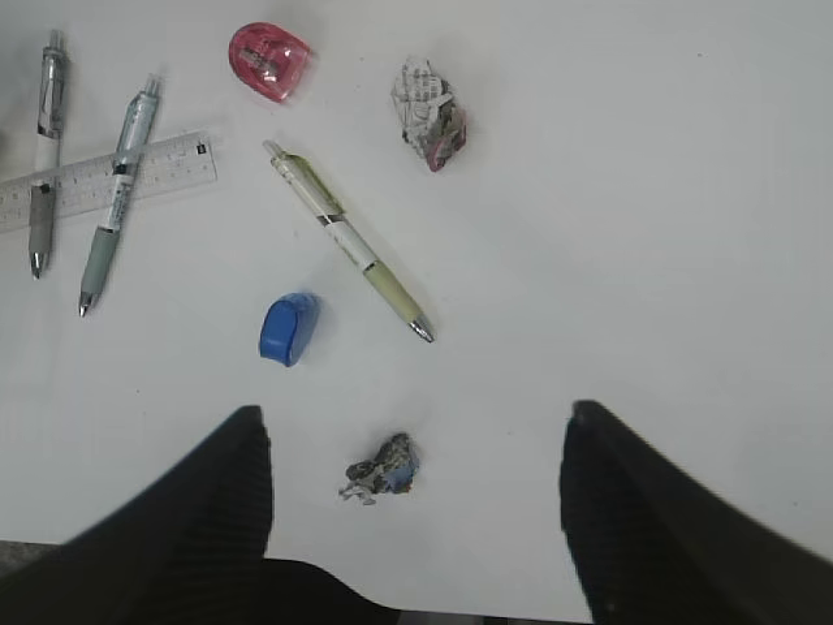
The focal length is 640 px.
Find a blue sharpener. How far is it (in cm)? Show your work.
Pixel: (290, 319)
Edges: (275, 360), (301, 293)
Apparent size = sqrt((301 - 275)**2 + (360 - 293)**2) = 72 px
Real size ~ 3.9 cm
Depth = focal length * real size / apparent size = 640 * 3.9 / 72 = 34.7 cm
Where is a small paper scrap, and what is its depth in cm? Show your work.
Pixel: (432, 120)
Edges: (403, 132), (451, 89)
Apparent size = sqrt((451 - 403)**2 + (132 - 89)**2) = 64 px
Real size ~ 3.6 cm
Depth = focal length * real size / apparent size = 640 * 3.6 / 64 = 36.0 cm
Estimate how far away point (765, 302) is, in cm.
33.6
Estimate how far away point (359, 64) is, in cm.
36.5
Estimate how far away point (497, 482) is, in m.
0.359
